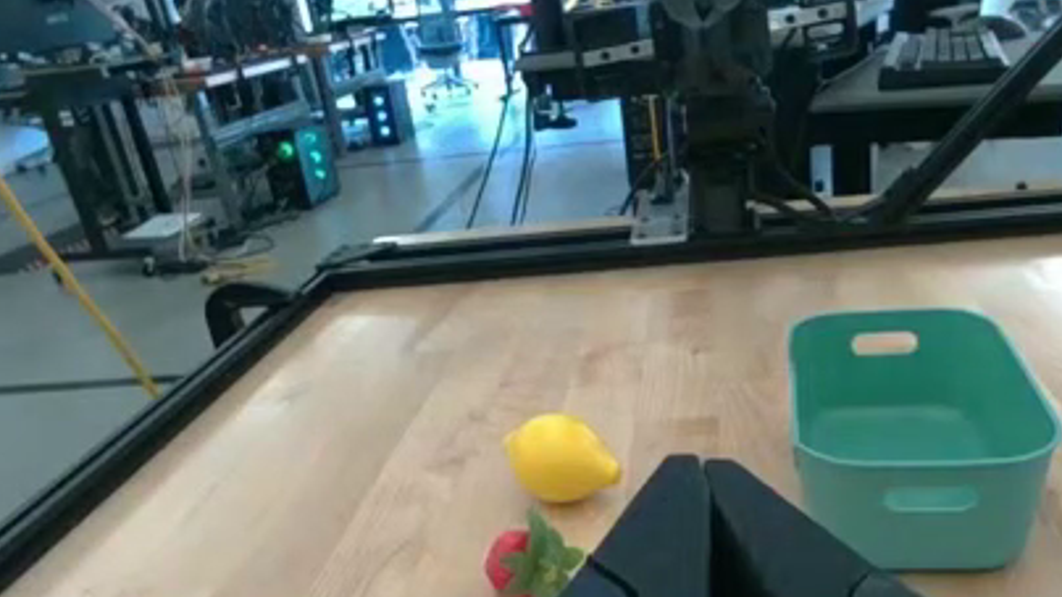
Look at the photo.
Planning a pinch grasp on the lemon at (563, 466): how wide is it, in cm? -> 4.2 centimeters
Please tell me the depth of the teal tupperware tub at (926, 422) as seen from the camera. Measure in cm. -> 45.0 centimeters
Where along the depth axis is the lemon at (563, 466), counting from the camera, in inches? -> 16.2 inches
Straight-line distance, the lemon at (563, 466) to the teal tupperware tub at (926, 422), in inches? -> 7.6 inches
